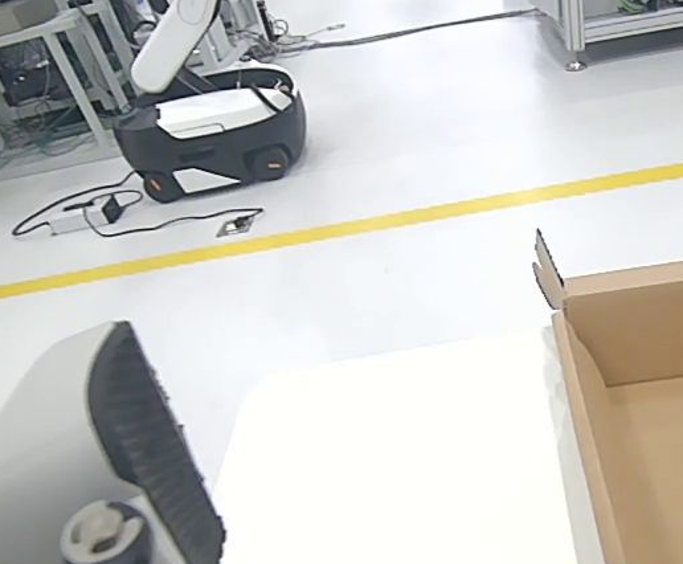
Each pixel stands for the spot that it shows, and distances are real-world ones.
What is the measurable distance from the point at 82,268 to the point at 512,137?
1696mm

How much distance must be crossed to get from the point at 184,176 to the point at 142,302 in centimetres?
72.2

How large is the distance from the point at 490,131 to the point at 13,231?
2088 millimetres

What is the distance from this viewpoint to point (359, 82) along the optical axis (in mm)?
3500

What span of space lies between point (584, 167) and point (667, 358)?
6.361 ft

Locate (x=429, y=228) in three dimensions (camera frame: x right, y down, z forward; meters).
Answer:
(0.288, -0.175, 2.093)

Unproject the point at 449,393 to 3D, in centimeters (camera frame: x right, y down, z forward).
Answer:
(7.5, 7.8, 43.8)

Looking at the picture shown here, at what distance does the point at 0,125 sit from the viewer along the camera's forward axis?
4.143m

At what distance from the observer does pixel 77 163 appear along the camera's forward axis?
3476mm

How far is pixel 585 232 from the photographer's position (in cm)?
183.8

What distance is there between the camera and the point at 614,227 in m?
1.820

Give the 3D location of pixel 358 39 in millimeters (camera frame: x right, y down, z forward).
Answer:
(116, -1524, 4212)

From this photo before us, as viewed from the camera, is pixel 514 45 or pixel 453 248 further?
pixel 514 45

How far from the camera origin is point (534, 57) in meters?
3.197

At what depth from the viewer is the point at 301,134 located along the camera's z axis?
2807mm

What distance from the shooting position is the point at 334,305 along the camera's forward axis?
189.6 centimetres

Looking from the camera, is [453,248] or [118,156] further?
[118,156]

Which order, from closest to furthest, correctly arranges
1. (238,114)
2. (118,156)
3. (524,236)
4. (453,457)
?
(453,457)
(524,236)
(238,114)
(118,156)

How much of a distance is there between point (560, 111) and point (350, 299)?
134.1 centimetres

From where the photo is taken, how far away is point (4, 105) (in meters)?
4.172

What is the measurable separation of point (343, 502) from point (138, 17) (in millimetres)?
3882

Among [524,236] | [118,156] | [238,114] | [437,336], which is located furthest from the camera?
[118,156]
